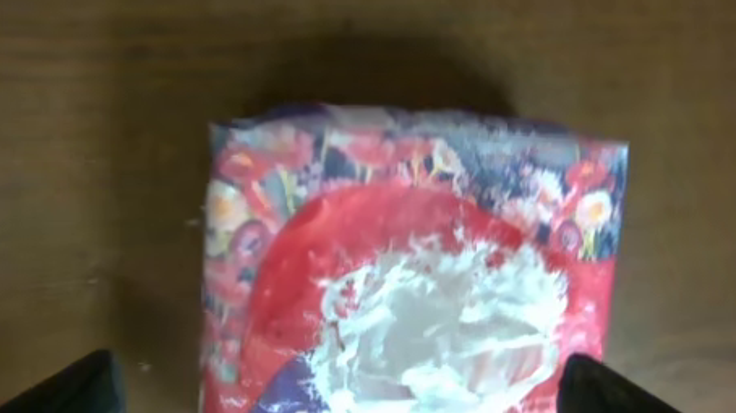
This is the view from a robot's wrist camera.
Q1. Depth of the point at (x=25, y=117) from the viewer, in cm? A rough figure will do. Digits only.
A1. 16

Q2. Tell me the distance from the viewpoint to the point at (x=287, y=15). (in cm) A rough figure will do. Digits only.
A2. 18

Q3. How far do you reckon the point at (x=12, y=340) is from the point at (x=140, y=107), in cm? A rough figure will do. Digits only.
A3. 9

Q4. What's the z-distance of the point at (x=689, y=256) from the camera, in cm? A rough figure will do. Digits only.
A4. 27

